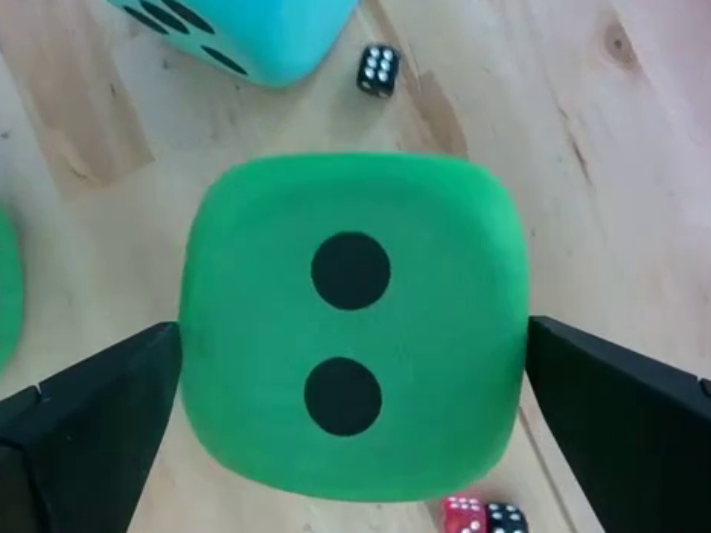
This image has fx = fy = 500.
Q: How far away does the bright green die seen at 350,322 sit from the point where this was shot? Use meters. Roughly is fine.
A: 0.11
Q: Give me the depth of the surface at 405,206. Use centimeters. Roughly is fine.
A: 11
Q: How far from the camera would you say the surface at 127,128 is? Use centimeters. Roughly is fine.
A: 19
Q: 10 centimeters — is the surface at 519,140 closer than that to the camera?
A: no
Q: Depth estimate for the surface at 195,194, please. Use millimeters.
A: 188
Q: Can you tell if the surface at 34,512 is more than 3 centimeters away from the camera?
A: yes
